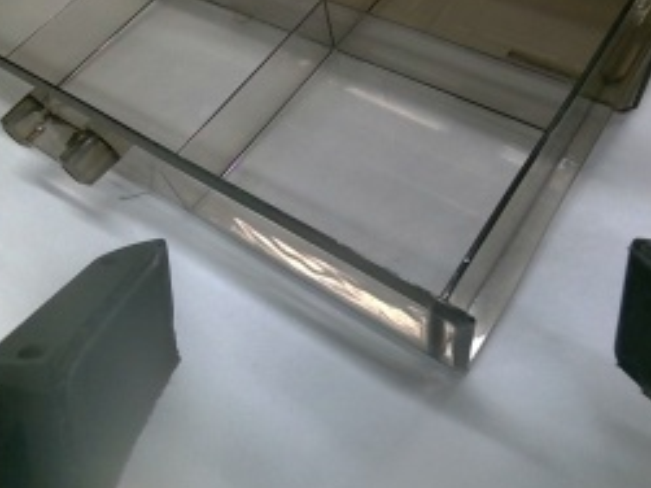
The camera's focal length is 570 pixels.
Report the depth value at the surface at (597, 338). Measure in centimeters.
11.7
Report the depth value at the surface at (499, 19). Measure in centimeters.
16.5
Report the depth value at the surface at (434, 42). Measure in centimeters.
16.5
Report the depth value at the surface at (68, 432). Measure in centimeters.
6.5
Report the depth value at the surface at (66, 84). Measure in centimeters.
18.1
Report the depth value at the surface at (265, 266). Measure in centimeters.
13.7
